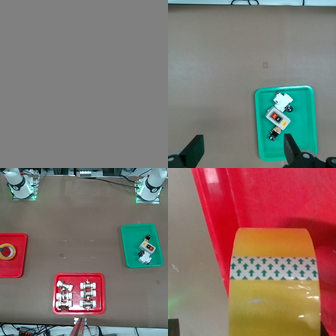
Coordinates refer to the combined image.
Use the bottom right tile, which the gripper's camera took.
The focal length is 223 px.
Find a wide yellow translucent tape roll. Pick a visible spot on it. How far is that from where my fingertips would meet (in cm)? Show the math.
Where the fingertips would meet: pixel (247, 325), depth ≈ 16.4 cm
Wide yellow translucent tape roll: pixel (275, 306), depth ≈ 11.8 cm
Forward = object depth - fingertip depth = 11.8 - 16.4 = -4.6 cm
Right of the fingertips ≈ 1.8 cm
Down from the fingertips ≈ -2.7 cm
Total distance = √(forward² + right² + down²) = √((-4.6)² + 1.8² + (-2.7)²) = 5.6 cm
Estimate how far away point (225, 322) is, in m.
0.43
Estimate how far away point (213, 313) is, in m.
0.46
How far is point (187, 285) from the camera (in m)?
0.51
